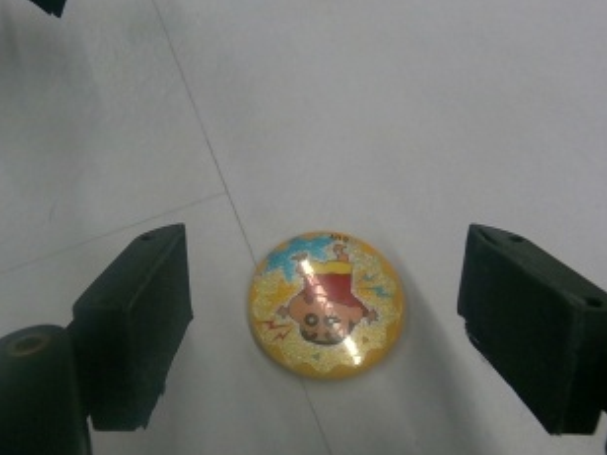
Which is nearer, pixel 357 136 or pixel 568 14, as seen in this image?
pixel 357 136

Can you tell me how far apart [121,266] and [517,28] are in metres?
0.18

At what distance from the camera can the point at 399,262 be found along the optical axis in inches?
5.15

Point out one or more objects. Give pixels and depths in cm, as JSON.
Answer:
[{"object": "badge", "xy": [326, 306], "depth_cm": 11.8}]

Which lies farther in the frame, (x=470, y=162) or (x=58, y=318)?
(x=470, y=162)

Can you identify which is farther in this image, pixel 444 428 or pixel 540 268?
pixel 444 428

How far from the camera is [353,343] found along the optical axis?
11.4cm

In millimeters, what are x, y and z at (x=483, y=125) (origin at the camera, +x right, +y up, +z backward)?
(64, 36, -155)

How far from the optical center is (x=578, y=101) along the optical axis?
15.9 centimetres

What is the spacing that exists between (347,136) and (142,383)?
11.1 centimetres

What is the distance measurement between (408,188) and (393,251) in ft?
0.08

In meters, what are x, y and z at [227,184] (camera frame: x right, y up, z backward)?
(-0.026, 0.015, -0.145)

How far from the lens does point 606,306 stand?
65mm

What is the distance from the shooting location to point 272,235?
136 mm

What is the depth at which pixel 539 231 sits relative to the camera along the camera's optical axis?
135mm

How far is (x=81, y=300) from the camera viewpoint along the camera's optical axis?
65 millimetres

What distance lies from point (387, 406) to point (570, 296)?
62 mm

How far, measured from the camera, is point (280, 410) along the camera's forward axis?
4.43 inches
